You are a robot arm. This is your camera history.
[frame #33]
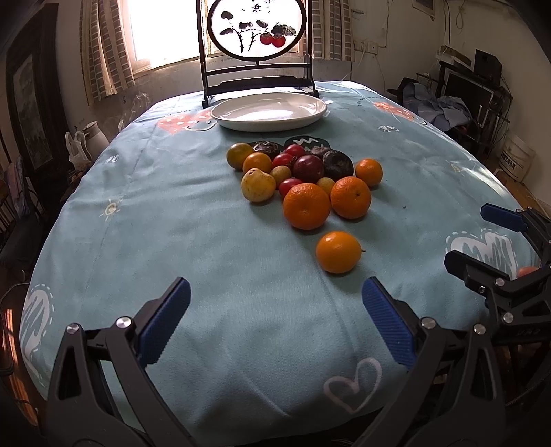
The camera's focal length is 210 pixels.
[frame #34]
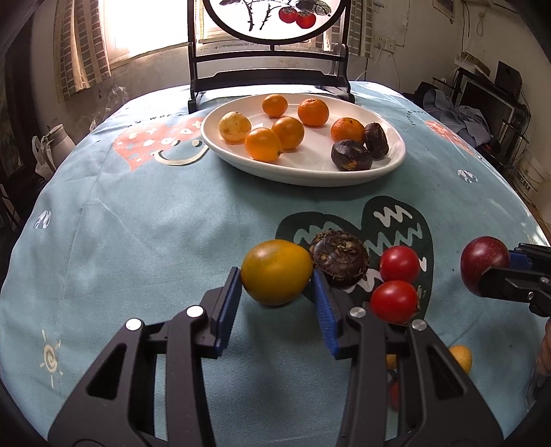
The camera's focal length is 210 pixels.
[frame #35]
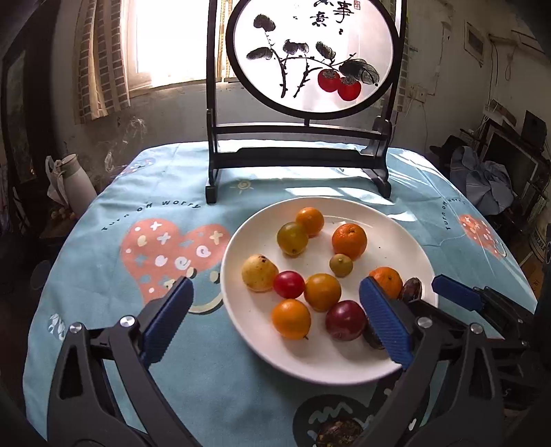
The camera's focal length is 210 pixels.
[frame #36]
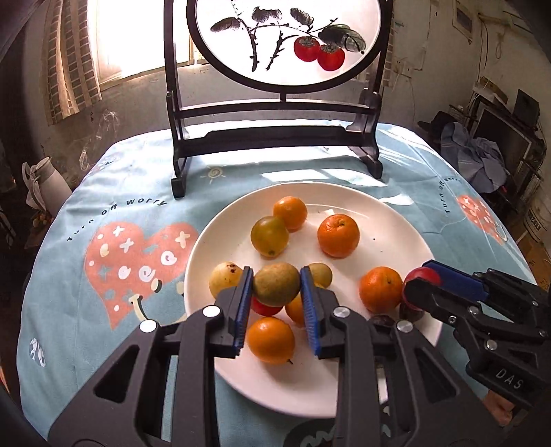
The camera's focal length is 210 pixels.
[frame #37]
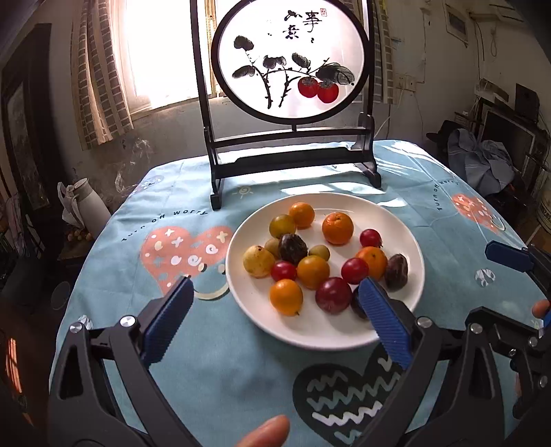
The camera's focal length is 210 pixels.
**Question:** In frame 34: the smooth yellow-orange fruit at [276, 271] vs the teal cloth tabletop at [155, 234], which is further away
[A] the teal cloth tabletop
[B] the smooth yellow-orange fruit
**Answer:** A

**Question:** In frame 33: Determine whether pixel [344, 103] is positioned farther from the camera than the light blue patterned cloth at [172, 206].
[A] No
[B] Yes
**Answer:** B

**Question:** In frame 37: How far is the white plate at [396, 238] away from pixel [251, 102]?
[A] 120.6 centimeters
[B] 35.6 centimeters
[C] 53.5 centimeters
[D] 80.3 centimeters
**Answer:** B

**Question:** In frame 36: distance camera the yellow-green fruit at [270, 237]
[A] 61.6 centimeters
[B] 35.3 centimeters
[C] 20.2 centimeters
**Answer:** C

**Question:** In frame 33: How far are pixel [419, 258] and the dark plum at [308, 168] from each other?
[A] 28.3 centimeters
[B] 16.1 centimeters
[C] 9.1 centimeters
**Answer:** B

